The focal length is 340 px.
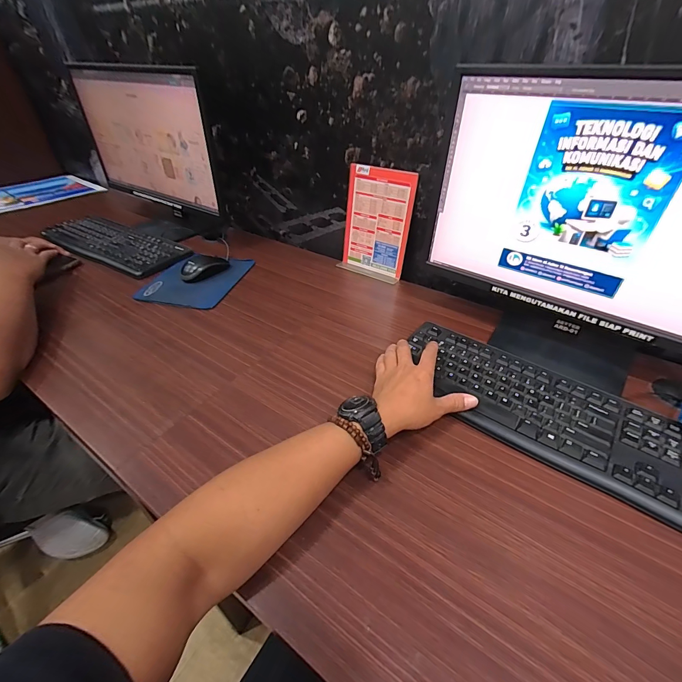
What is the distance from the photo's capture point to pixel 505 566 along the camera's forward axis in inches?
12.63

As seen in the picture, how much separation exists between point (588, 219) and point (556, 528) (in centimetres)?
37.2

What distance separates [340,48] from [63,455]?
966 millimetres

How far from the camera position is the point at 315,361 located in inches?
21.27

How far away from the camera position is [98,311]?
0.642 metres

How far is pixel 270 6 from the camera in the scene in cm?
63.8

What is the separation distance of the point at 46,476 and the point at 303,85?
952 millimetres

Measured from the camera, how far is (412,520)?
1.152 ft

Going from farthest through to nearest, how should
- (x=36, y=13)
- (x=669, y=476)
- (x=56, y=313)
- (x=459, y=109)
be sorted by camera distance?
(x=36, y=13) > (x=56, y=313) > (x=459, y=109) > (x=669, y=476)

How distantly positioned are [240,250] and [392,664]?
2.577ft

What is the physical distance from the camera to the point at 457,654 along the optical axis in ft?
0.891

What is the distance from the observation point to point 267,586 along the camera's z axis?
1.013 feet

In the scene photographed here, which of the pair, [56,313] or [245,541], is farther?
[56,313]

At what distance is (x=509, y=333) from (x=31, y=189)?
5.498ft

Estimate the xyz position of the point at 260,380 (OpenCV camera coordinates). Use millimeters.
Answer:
(-120, 59, 507)

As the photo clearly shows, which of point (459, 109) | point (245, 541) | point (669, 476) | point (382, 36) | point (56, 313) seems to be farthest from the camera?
point (56, 313)

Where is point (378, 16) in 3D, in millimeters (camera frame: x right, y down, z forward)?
(61, -521, 547)

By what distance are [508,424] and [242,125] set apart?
0.859m

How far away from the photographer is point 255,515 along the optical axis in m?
0.294

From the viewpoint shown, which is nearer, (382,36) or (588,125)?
(588,125)

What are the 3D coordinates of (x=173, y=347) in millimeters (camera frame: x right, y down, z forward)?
(-269, 10, 546)

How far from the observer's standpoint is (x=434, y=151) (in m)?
0.604
